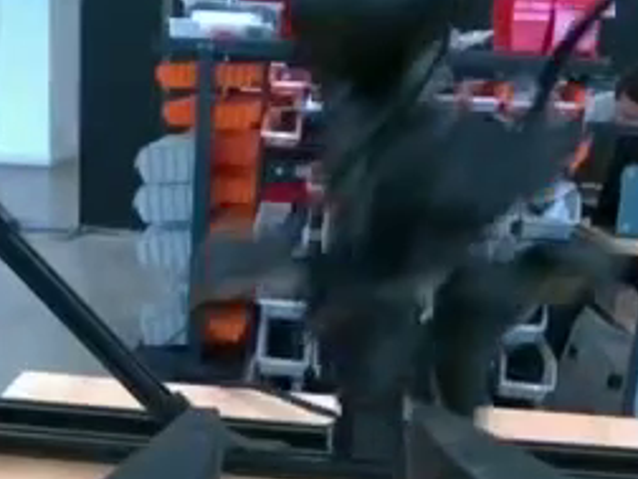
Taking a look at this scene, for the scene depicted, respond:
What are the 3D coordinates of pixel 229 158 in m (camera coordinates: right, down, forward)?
(-0.295, -0.257, 2.637)

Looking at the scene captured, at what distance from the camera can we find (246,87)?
2585 millimetres

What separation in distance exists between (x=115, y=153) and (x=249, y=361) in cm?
221.0

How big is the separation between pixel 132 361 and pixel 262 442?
132mm

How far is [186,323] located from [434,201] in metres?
2.516

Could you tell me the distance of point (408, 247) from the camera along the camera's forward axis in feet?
1.059

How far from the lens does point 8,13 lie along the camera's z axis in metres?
4.664

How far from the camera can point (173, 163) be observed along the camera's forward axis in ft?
8.940

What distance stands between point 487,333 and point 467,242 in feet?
0.127

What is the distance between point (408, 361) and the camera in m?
0.327

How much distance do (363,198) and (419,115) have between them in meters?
0.041

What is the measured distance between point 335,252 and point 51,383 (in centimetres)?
57.3

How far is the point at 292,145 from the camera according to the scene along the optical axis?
2400mm

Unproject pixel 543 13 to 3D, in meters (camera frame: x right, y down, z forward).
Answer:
(0.567, -0.575, 2.215)

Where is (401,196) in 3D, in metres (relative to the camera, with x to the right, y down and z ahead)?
(0.031, -0.016, 0.324)

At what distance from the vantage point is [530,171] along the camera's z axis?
305mm

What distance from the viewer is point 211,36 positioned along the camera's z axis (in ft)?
8.417

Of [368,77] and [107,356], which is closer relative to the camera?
[368,77]

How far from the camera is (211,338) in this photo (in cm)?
265.9
